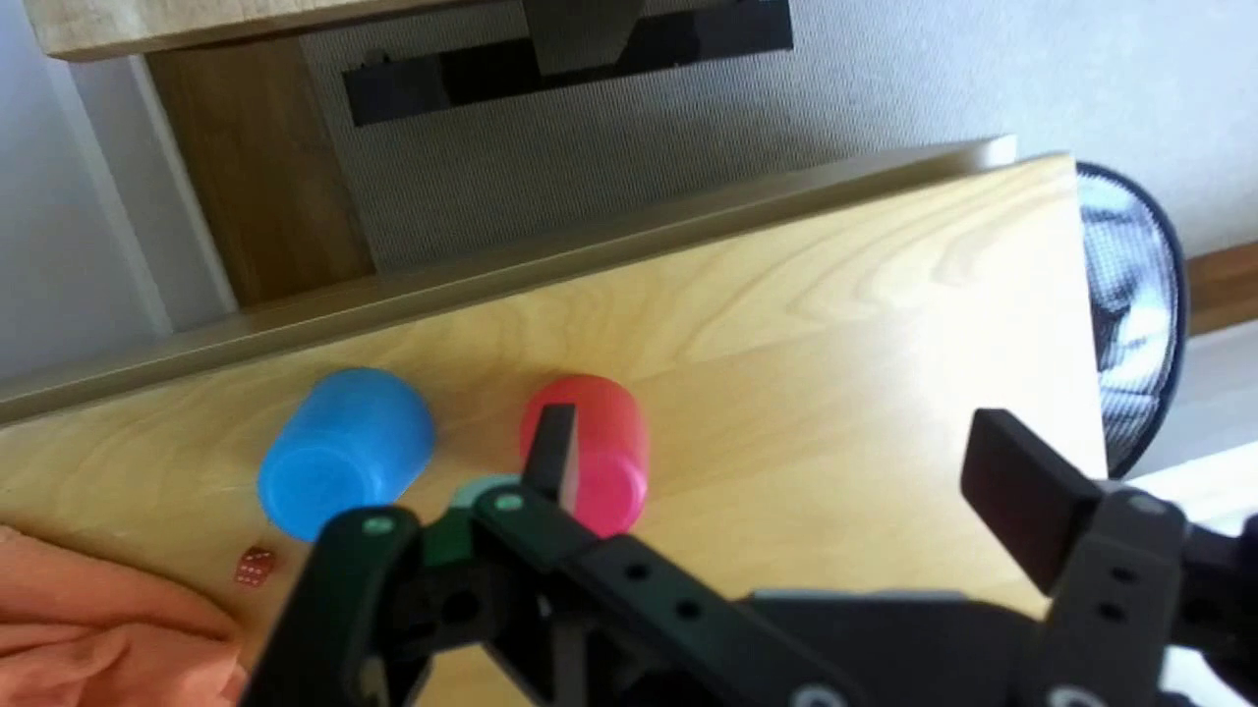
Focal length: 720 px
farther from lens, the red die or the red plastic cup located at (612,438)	The red die.
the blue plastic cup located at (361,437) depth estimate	33.9 centimetres.
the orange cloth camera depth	40.1 centimetres.
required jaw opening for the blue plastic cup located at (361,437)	6.4 centimetres.
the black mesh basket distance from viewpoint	81.9 centimetres.
